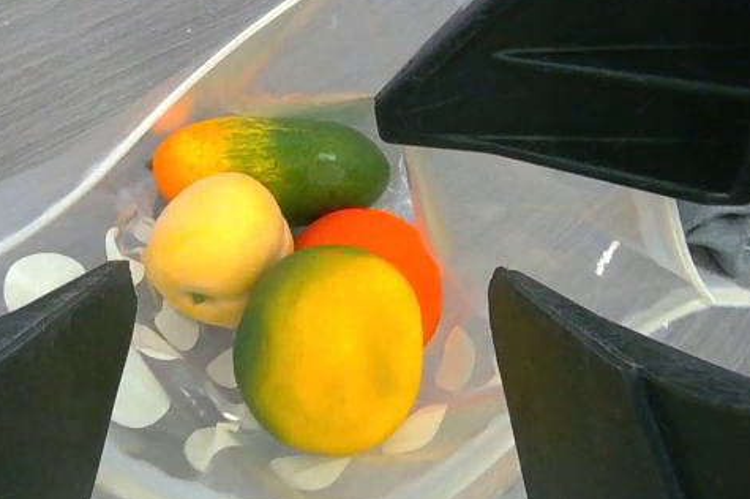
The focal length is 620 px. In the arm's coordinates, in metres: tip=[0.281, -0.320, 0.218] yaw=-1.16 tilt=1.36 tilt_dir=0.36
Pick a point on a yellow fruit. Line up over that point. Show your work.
Yellow fruit: at (330, 332)
Going straight down, the gripper lands at: (262, 353)
Gap right in the image ≈ 0.021 m
Gap up in the image ≈ 0.006 m
Image right, in the arm's axes = (cos(yaw), sin(yaw)) = (cos(-1.16), sin(-1.16)) = (0.399, -0.917)
Image up, in the arm's axes = (-sin(yaw), cos(yaw)) = (0.917, 0.399)
Move = gap right × image right + gap up × image up = 0.021 × (0.399, -0.917) + 0.006 × (0.917, 0.399) = (0.014, -0.017) m
Goal = tip + move = (0.281, -0.320) + (0.014, -0.017) = (0.295, -0.337) m
Length of the move = √(0.014² + (-0.017)²) = 0.022 m
Lined up before moving (within 0.02 m)? 0.022 ≥ 0.02, so no
